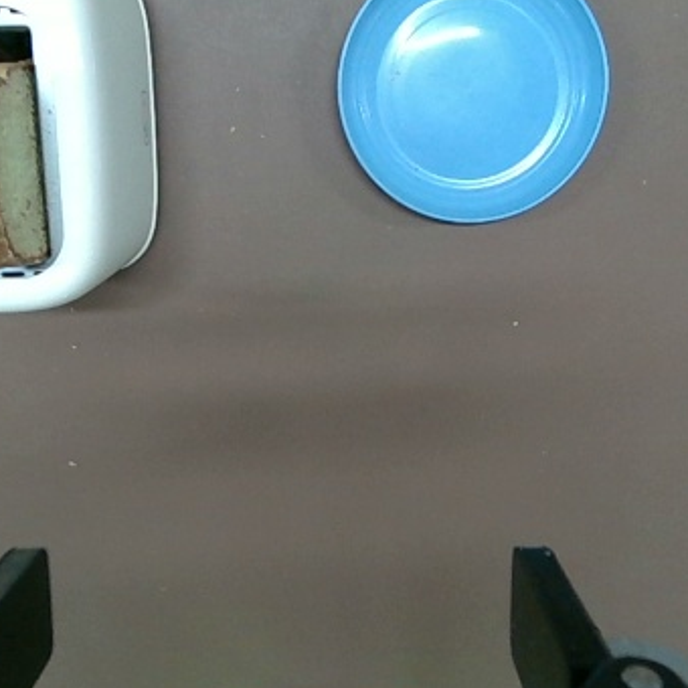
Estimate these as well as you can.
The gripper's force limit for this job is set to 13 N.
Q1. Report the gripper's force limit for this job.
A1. The gripper's force limit is 13 N.

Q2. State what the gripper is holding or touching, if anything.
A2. The gripper is open and isn't holding anything.

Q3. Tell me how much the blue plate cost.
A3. Can't tell from the photo.

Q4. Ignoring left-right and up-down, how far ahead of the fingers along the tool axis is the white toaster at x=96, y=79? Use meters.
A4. 0.291 metres along the approach axis.

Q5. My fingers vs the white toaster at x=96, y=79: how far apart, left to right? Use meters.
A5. Roughly 0.124 metres left for the white toaster at x=96, y=79.

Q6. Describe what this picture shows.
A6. A white toaster with a slice of bread in it and a round blue plate sit on a brownish surface, with two dark gripper fingers at the bottom edge.

